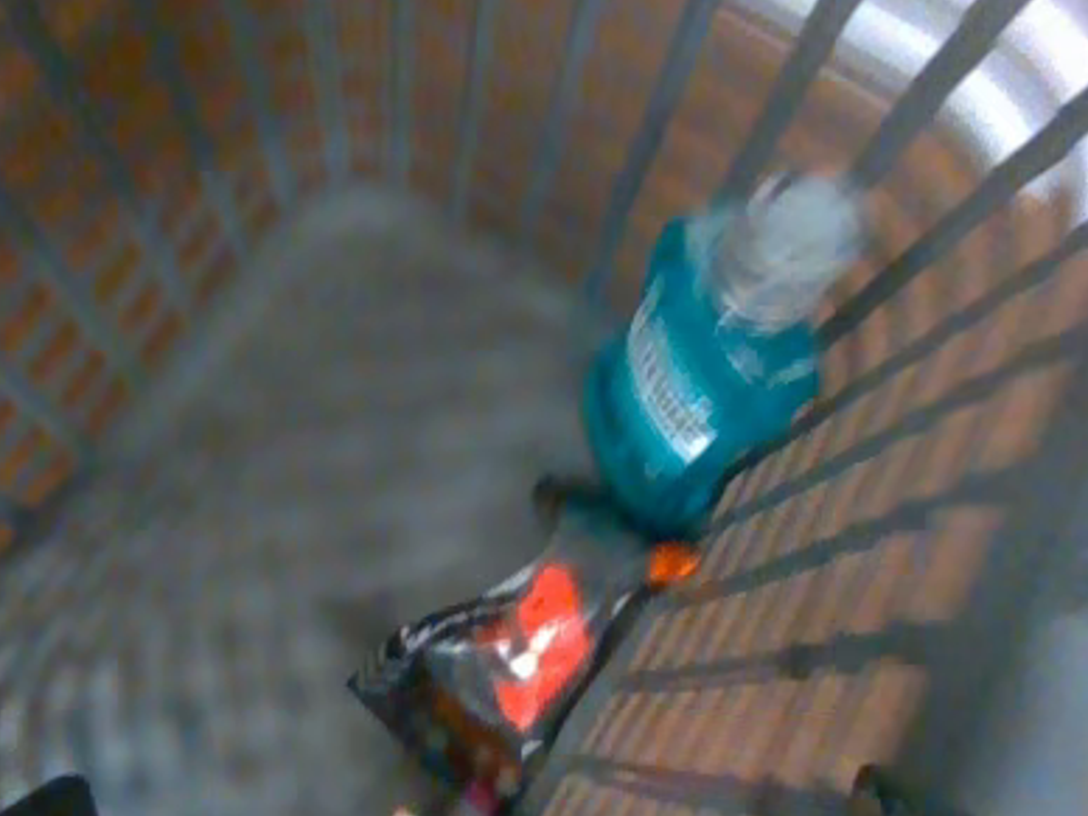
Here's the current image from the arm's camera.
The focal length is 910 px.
What's the minimum gripper opening that fits around the small blue Listerine bottle? Write numbers in words.
Answer:
Sixty-three millimetres
Along the viewing direction, how far away is the small blue Listerine bottle? Write numbers in words.
Answer:
Two hundred eighty-one millimetres
